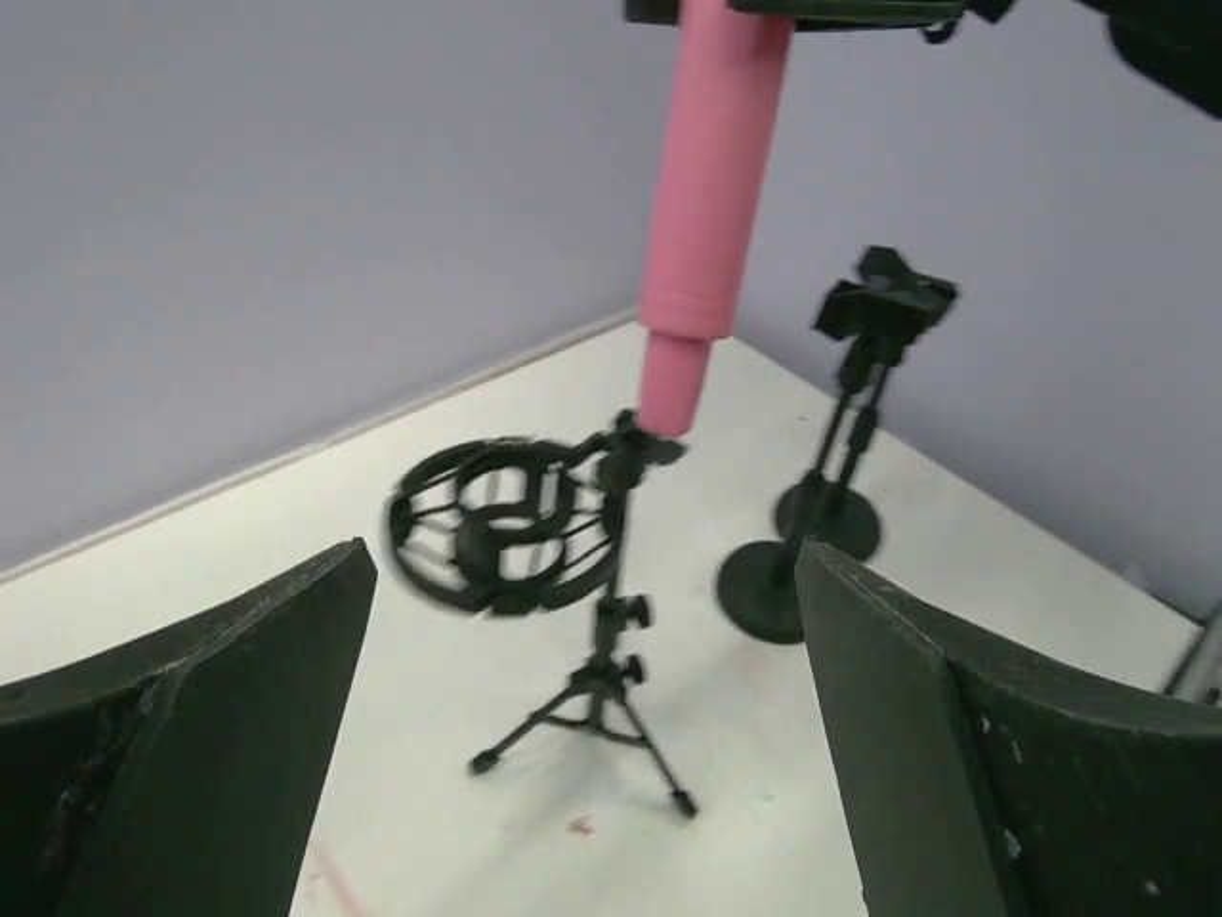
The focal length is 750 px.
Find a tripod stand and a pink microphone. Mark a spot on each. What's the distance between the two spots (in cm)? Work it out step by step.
Tripod stand: pixel (604, 679), depth ≈ 49.7 cm
Pink microphone: pixel (732, 52), depth ≈ 19.4 cm
Gap in the image plane ≈ 25.2 cm
Depth gap = 49.7 - 19.4 = 30.3 cm
Straight-line distance = sqrt(gap in the image plane^2 + depth gap^2) = sqrt(25.2^2 + 30.3^2) = 39.4 cm
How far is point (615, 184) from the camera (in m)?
0.90
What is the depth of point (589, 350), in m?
0.95
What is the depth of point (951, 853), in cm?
8.2
